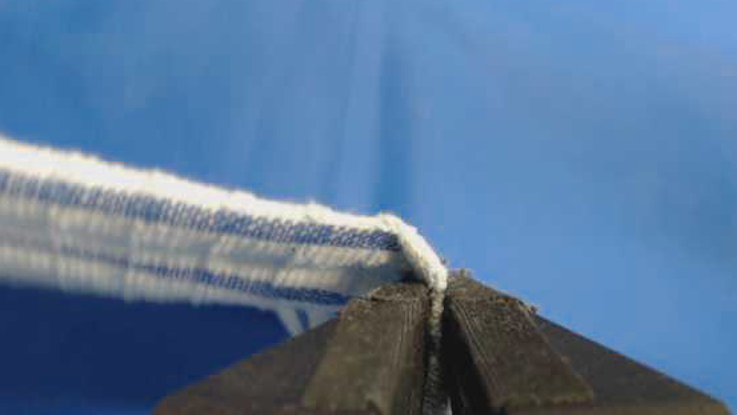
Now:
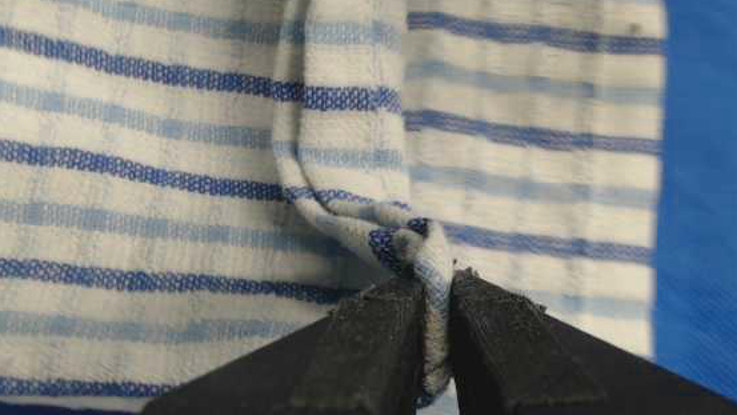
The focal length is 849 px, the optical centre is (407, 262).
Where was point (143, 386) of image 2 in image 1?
out of view
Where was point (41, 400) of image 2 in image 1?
out of view
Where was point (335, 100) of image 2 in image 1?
out of view
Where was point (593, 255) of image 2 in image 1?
out of view
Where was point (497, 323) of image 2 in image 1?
on the gripper
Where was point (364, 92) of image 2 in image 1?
out of view
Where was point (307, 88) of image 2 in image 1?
out of view
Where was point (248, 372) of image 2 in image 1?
on the gripper
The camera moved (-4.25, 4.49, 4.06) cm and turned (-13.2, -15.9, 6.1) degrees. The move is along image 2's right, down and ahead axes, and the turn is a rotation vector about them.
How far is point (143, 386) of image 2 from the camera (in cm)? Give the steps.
Match in image 1: out of view, so can't triangulate
Depth ≈ 18.8 cm
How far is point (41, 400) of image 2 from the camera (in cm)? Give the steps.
Match in image 1: out of view, so can't triangulate
Depth ≈ 17.9 cm
